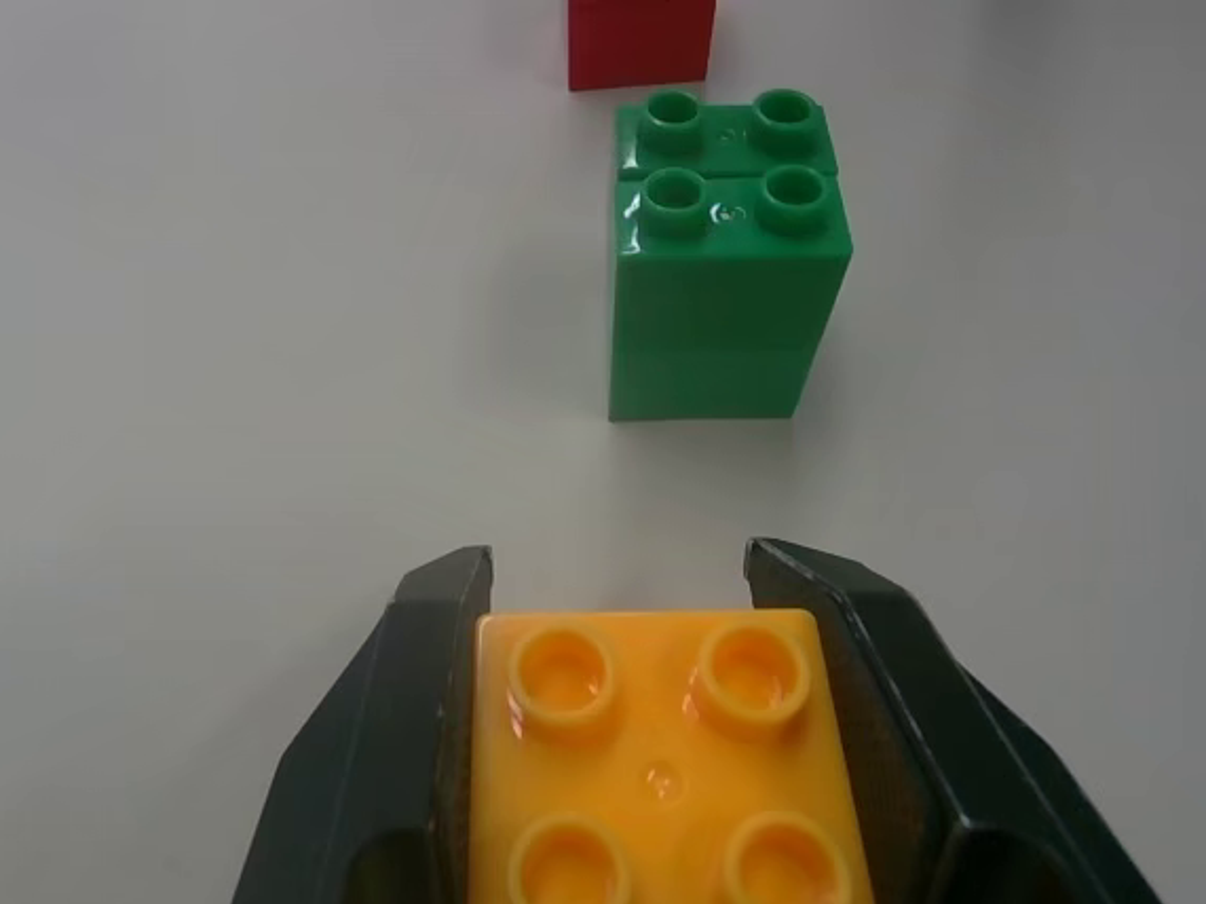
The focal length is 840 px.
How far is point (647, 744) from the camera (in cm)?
7.2
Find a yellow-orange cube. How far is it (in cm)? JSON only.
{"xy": [668, 799], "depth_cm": 7.0}
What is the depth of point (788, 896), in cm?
6.5
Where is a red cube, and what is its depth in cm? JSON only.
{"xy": [643, 41], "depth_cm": 17.2}
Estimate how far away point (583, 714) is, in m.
0.071
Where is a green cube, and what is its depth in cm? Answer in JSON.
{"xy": [725, 252], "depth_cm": 10.5}
